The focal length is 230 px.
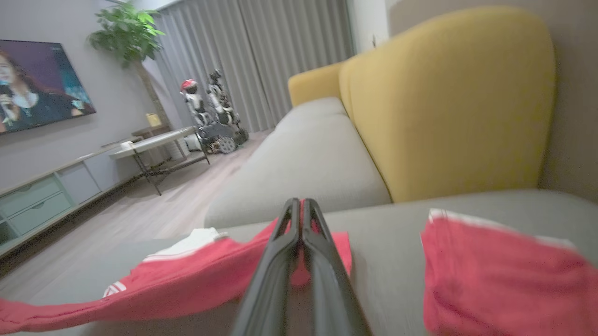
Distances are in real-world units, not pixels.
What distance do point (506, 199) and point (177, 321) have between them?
0.588 m

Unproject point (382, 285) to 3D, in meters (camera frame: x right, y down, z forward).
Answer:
(0.106, 0.126, 0.291)

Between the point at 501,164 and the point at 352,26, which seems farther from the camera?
the point at 352,26

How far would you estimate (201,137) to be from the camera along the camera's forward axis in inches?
122.63

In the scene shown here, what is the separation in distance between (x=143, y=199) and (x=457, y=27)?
2431 mm

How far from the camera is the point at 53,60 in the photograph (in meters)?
2.030

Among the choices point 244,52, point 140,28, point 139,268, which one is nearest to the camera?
point 139,268

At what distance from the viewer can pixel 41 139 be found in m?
1.906

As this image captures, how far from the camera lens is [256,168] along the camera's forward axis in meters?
0.905

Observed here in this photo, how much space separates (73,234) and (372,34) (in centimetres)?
297.3

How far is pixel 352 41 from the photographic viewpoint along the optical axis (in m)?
3.101

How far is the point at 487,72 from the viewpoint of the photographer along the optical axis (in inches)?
15.83

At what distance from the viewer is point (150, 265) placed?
1.494ft

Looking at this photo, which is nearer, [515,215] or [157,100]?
[515,215]

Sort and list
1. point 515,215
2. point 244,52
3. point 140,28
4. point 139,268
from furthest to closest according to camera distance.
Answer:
point 244,52 → point 140,28 → point 139,268 → point 515,215

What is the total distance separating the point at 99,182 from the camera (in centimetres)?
206.8

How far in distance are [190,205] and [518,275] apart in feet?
5.920

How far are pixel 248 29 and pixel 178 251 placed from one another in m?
3.603

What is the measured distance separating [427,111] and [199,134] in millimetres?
3154

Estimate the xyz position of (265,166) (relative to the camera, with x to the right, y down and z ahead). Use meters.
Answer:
(-0.131, -0.076, 0.889)

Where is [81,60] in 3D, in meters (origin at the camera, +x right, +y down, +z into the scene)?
(-2.311, -1.342, 2.330)

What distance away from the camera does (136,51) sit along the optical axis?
274.5 cm

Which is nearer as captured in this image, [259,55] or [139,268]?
[139,268]
